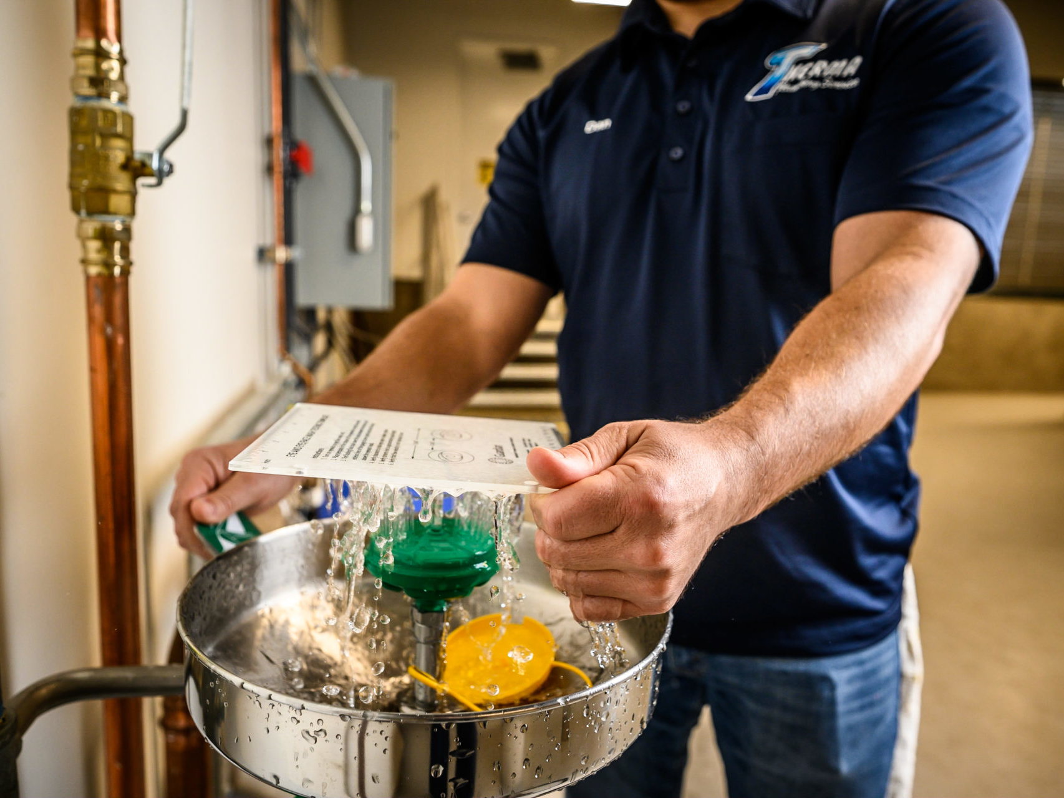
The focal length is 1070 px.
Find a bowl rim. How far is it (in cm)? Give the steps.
Position in the image: (372, 713)
Edges: (177, 623), (649, 666)
Size in pixels = √((649 − 177)² + (666 − 623)²) = 474 px
Real size ≈ 25.6 cm
Depth = focal length × real size / size in pixels = 1070 × 25.6 / 474 = 57.8 cm
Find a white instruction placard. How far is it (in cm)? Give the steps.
Position in the image: (401, 448)
Edges: (238, 454), (561, 445)
Size in pixels = √((561 − 238)² + (454 − 445)²) = 323 px
Real size ≈ 19.0 cm
Depth = focal length × real size / size in pixels = 1070 × 19.0 / 323 = 62.9 cm
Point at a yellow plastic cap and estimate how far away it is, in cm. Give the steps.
Position in the image: (498, 659)
Edges: (444, 671), (553, 649)
Size in pixels = √((553 − 444)² + (671 − 649)²) = 111 px
Real size ≈ 7.2 cm
Depth = focal length × real size / size in pixels = 1070 × 7.2 / 111 = 69.4 cm
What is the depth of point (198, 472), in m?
0.814
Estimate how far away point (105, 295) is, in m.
0.876
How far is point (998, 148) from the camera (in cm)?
93.7
